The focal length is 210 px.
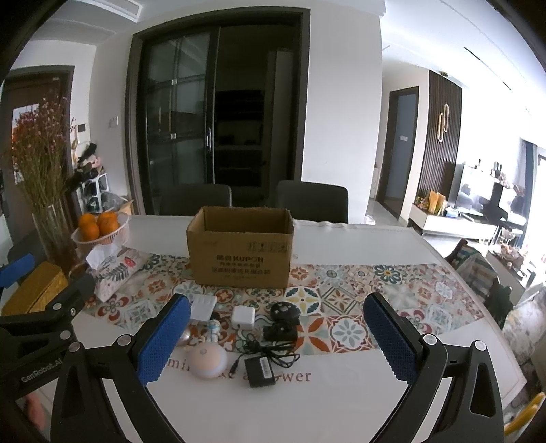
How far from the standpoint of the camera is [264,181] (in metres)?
1.836

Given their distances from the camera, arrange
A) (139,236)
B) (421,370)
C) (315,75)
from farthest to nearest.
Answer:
(315,75) > (139,236) > (421,370)

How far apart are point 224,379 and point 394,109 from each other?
4.134m

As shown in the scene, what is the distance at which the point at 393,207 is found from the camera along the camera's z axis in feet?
10.510

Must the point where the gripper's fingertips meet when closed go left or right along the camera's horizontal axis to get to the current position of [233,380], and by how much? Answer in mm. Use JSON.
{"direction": "left", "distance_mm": 72}

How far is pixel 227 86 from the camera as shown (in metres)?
1.482

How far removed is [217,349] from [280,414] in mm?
154

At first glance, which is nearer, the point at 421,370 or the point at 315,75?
the point at 421,370

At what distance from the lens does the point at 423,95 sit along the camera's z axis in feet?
6.009

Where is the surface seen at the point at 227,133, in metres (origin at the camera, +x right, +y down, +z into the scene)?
(-0.495, -1.037, 1.936)

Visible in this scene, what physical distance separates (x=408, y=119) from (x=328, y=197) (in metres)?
2.903

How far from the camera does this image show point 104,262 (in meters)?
0.418

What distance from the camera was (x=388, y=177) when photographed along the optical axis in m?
3.388

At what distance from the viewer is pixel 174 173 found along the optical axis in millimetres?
1697

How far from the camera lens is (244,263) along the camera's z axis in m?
0.455

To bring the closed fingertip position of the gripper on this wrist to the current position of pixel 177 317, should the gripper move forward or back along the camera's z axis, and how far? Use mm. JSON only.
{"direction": "back", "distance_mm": 37}

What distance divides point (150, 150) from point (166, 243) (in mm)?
1456

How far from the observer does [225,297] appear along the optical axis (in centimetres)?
46.6

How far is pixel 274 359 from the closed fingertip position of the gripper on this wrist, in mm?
275

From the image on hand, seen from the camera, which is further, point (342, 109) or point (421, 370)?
point (342, 109)

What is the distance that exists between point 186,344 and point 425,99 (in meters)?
3.299

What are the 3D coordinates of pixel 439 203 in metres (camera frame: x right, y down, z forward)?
(2.066, -0.391, 2.058)

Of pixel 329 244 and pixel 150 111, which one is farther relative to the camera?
pixel 150 111

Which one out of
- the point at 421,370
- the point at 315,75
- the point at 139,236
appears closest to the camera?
the point at 421,370

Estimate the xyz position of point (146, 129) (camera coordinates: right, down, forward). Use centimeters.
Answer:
(-117.3, -95.5, 147.0)

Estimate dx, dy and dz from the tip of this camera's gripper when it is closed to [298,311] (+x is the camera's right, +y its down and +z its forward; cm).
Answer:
(4.5, 12.5, 28.8)

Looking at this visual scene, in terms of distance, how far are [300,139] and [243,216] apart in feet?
3.767
